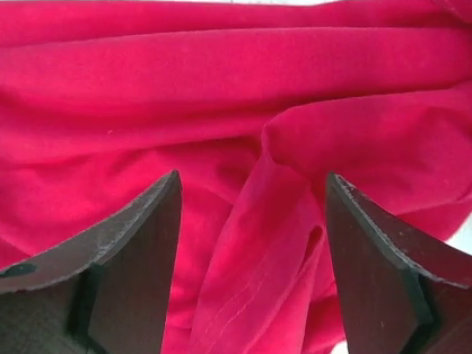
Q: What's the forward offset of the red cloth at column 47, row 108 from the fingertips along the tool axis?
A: 9.1 cm
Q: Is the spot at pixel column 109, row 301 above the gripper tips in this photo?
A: no
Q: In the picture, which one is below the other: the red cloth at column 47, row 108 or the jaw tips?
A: the jaw tips
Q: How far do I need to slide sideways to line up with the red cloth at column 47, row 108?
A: 11.8 cm to the left
